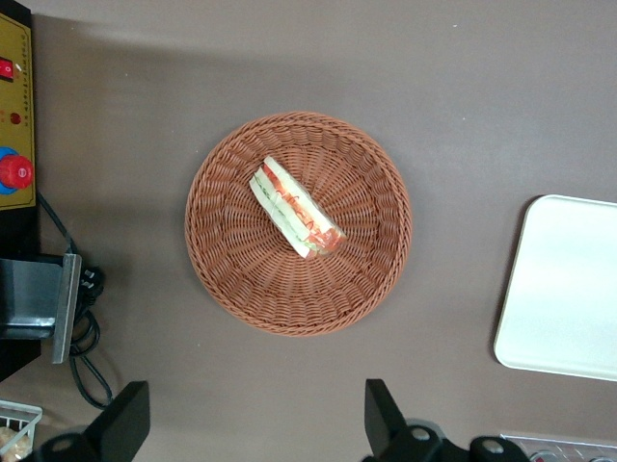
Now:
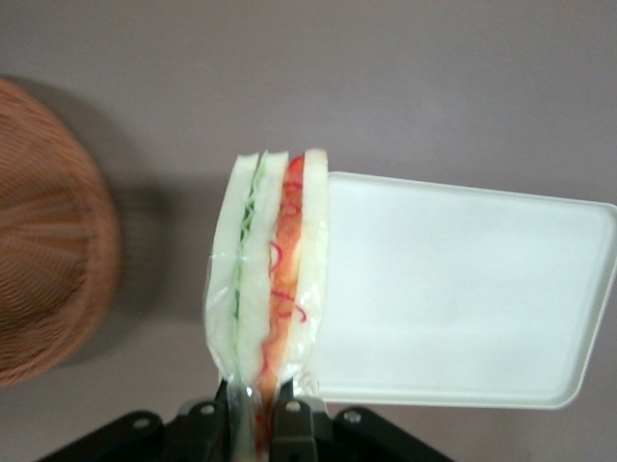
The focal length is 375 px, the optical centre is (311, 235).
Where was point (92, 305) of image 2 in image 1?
[375, 281]
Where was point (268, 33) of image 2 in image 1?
[507, 90]
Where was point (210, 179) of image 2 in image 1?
[454, 193]
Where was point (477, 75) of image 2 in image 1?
out of view
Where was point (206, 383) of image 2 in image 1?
[431, 348]
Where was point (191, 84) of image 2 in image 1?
[449, 126]
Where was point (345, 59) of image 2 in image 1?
[562, 107]
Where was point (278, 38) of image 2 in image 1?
[513, 93]
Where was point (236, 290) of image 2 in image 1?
out of view
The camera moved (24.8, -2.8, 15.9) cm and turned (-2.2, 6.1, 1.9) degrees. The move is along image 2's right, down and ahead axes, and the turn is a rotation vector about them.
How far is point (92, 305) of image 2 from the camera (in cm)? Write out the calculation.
Same point in image 1: (375, 281)
Lens distortion: small
Corrected for the turn = (375, 281) rotated by (2.2, -6.1, -1.9) degrees = (336, 265)
Shift in x = 336 - 92 = 244 px
Pixels from centre = 336 - 311 = 25 px
Depth = (focal length * move right - pixels from centre * move ahead) / shift = (375 * 24.8 - 25 * 15.9) / 244 = (9300 - 397.5) / 244 = 8902.5 / 244 = 36.5 cm
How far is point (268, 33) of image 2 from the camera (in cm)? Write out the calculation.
Same point in image 1: (507, 90)
Lens distortion: small
Corrected for the turn = (507, 90) rotated by (2.2, -6.1, -1.9) degrees = (456, 75)
Shift in x = 456 - 268 = 188 px
Pixels from centre = 456 - 311 = 145 px
Depth = (focal length * move right - pixels from centre * move ahead) / shift = (375 * 24.8 - 145 * 15.9) / 188 = (9300 - 2305.5) / 188 = 6994.5 / 188 = 37.2 cm
